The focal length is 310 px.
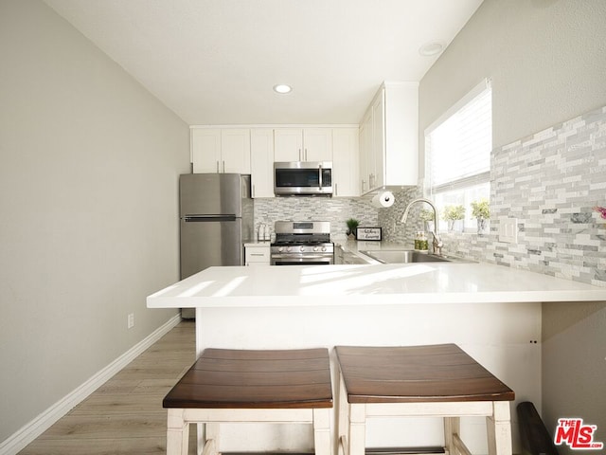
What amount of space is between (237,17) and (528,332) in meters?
2.23

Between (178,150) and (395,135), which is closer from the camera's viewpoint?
(395,135)

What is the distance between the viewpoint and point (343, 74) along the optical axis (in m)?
2.55

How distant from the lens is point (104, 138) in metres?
2.25

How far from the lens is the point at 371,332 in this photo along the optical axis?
48.2 inches

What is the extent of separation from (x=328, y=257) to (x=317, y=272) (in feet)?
7.08

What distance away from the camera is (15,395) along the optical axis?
4.99 feet

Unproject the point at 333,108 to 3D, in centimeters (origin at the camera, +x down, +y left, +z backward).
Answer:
(-129, -33, -331)

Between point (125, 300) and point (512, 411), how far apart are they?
2.61 meters

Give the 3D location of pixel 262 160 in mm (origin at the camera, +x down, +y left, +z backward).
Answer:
(-841, 507, -3848)

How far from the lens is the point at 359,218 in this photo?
4.23m

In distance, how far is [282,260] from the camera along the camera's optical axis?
3.48 m

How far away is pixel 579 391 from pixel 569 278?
42cm

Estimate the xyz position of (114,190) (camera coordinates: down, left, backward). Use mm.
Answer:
(-288, 1452, -2348)

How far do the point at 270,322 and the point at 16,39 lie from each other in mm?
1915

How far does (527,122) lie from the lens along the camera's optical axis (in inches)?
54.8

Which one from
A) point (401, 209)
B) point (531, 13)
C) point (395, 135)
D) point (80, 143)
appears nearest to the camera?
point (531, 13)

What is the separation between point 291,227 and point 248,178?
33.4 inches

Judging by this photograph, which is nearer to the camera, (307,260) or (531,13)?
(531,13)

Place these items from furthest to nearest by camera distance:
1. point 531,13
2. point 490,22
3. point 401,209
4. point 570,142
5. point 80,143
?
point 401,209 → point 80,143 → point 490,22 → point 531,13 → point 570,142

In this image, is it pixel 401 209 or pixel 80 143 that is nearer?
pixel 80 143

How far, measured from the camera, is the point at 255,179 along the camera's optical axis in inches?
151

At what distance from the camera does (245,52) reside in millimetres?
2227
